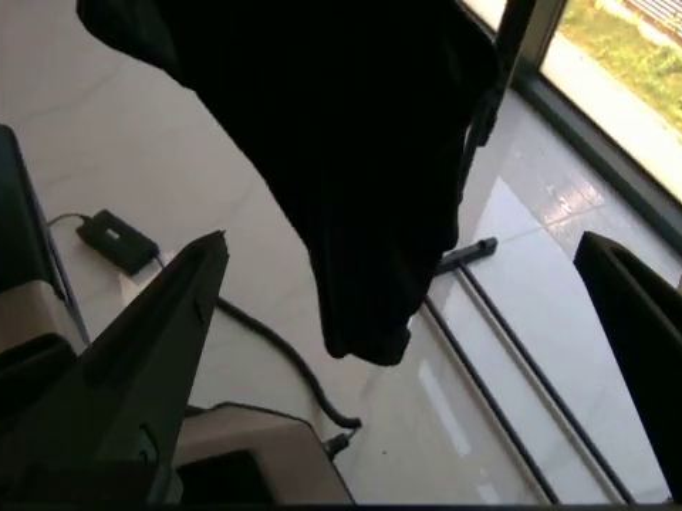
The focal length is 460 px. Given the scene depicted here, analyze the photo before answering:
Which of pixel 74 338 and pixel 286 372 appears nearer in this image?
pixel 74 338

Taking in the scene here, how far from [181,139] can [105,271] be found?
1.368 feet

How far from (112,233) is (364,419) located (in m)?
0.743

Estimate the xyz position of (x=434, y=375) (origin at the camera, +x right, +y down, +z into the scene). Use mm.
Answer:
(183, 236, 904)

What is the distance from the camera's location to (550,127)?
1.196 meters

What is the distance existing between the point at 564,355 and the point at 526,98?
29.66 inches

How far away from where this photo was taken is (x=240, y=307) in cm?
101.5

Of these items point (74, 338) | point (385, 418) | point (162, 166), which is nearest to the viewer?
point (74, 338)

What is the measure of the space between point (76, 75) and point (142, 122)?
1.115ft

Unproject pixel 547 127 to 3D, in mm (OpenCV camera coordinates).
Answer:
(547, -341, 1197)

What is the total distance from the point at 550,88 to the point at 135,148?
114.5cm

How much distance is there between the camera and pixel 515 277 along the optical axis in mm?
932

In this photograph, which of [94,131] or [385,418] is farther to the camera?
[94,131]

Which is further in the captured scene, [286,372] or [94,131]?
[94,131]

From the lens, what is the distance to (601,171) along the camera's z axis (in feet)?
3.552

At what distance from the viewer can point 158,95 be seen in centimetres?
138.2

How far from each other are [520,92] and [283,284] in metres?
0.847

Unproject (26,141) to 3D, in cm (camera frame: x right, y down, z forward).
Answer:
(-87.1, -31.7, 131.4)

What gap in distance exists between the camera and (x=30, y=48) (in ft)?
5.058

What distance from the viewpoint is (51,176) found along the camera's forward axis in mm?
1235

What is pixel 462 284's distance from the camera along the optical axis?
3.164 ft

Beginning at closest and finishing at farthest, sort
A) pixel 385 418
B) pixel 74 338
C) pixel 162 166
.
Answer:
pixel 74 338
pixel 385 418
pixel 162 166

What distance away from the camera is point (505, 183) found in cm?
107.9
